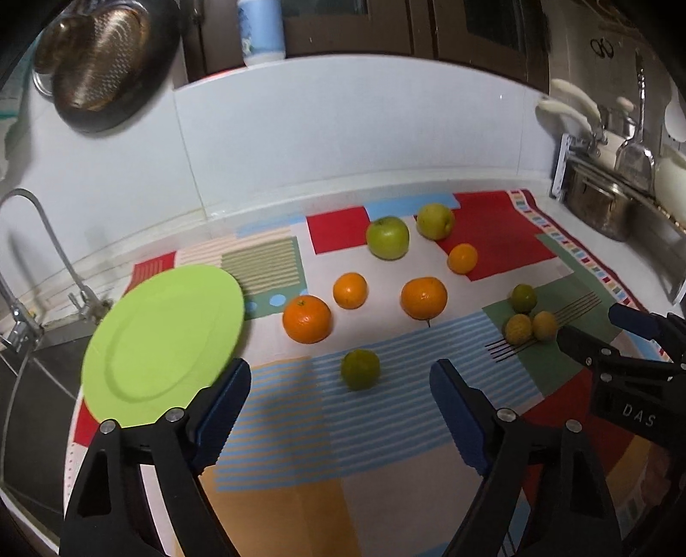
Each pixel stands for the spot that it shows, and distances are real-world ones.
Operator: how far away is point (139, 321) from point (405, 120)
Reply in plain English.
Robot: About 452 millimetres.
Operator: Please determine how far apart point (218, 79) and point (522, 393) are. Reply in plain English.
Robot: Looks like 466 millimetres.
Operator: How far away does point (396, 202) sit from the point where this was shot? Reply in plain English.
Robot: It's about 381 millimetres away.
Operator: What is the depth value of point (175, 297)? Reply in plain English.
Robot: Close to 274 millimetres.
